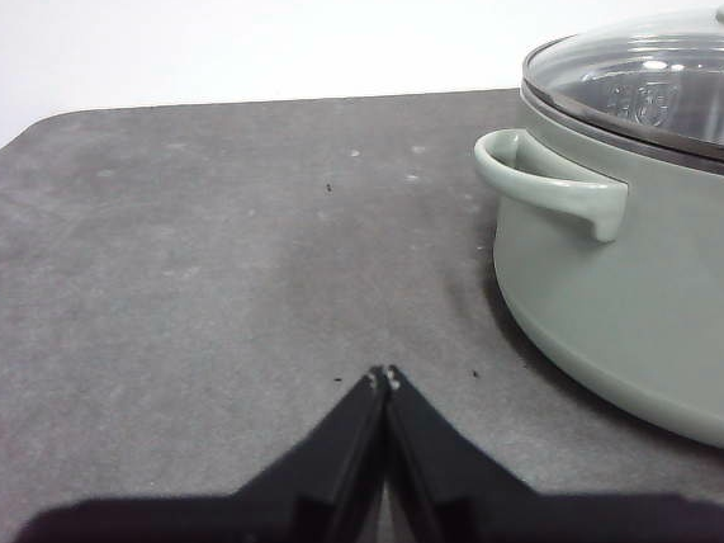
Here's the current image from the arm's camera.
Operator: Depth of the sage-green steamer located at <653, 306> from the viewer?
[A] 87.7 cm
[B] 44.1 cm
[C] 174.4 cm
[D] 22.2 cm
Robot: [D] 22.2 cm
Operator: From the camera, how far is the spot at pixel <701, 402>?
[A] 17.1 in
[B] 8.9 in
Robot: [B] 8.9 in
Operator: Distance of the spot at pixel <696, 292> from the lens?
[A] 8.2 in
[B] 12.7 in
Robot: [A] 8.2 in
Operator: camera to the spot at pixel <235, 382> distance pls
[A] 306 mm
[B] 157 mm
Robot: [A] 306 mm
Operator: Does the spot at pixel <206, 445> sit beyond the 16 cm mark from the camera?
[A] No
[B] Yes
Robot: [B] Yes
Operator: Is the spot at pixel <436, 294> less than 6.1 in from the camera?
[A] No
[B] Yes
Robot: [A] No
